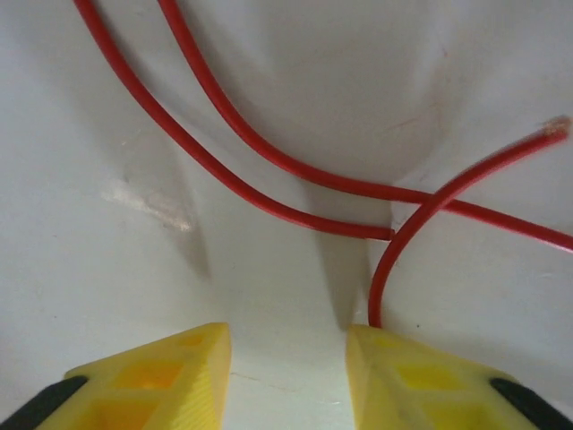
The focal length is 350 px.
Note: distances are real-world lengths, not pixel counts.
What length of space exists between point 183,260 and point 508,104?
0.269ft

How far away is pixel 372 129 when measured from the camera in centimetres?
7.5

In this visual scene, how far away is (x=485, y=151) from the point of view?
0.243 feet

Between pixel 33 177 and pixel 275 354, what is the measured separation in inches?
3.09

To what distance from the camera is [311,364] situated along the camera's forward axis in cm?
9.9

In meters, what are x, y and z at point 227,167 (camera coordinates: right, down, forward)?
(-0.013, -0.011, 0.081)

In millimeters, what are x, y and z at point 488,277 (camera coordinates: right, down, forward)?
(49, 15, 84)

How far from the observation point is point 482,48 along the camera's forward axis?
68mm

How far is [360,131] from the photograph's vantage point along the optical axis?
0.248 feet

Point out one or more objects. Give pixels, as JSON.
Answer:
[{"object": "red cable", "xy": [269, 156]}]

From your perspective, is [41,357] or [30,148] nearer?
[30,148]

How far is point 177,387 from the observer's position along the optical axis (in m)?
0.061

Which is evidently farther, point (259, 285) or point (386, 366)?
point (259, 285)

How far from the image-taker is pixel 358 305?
91 mm

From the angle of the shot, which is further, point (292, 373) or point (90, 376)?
point (292, 373)

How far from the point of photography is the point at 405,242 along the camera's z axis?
0.081 meters
